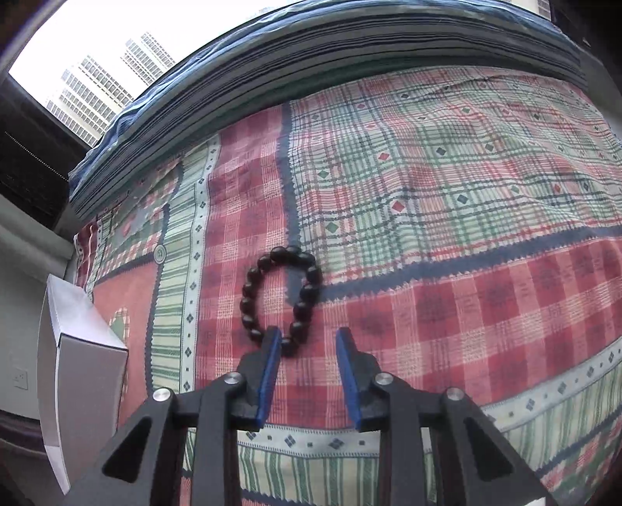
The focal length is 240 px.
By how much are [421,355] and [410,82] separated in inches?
11.16

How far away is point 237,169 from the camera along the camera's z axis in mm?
239

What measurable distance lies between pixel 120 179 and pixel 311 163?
41.9 centimetres

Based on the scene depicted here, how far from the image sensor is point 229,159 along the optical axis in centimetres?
25.2

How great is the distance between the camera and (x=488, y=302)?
117 mm

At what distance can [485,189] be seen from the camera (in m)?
0.139

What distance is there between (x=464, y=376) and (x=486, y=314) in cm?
4.0

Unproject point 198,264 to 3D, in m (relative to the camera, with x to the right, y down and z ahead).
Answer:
(-0.107, -0.005, 0.218)

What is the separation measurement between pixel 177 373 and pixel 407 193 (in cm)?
25.2

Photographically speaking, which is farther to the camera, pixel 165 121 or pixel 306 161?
pixel 165 121

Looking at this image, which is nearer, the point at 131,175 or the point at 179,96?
the point at 179,96

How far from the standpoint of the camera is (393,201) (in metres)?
0.163

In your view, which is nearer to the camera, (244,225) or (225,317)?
(225,317)

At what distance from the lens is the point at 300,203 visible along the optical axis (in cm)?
19.4

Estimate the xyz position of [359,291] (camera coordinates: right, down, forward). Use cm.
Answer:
(3.4, 1.5, 15.3)

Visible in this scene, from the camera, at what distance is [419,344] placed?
0.126 m

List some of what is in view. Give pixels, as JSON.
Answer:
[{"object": "black bead bracelet", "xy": [281, 299]}]

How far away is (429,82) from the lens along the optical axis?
0.611 feet
